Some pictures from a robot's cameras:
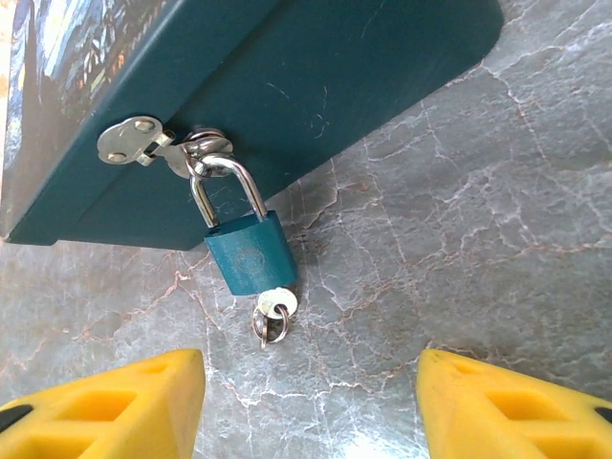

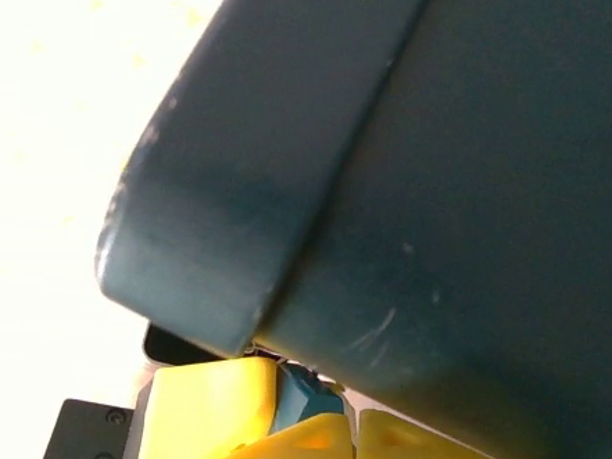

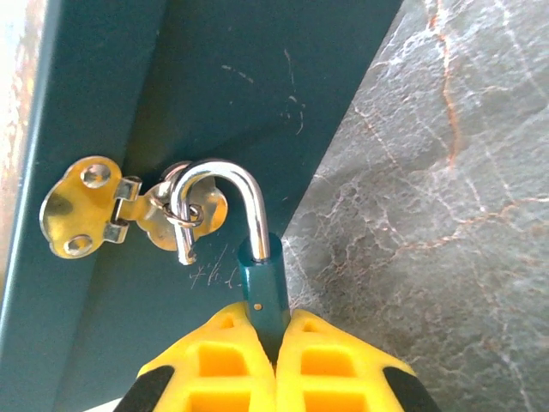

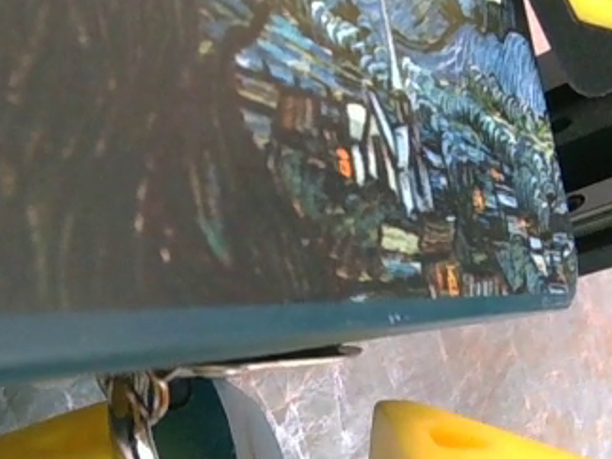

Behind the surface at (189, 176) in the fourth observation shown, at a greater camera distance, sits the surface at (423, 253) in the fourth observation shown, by 3.0 cm.
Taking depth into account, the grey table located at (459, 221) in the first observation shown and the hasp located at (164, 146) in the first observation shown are 8.4 cm apart.
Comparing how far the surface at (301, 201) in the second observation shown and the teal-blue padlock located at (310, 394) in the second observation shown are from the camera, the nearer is the surface at (301, 201) in the second observation shown.
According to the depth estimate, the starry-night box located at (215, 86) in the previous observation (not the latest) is 6.9 cm from the camera.
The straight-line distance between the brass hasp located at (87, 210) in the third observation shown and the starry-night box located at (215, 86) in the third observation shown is 3.5 cm.
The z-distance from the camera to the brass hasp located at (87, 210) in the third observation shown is 6.5 cm.
